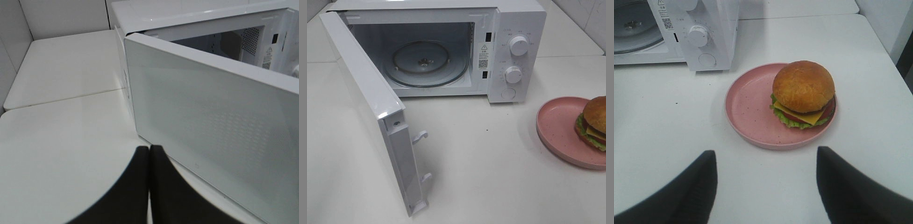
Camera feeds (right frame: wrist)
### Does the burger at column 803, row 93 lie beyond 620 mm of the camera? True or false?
false

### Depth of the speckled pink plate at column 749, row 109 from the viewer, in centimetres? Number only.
43.1

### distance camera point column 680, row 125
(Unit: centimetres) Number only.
42.8

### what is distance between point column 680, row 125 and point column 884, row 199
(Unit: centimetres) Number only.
38.6

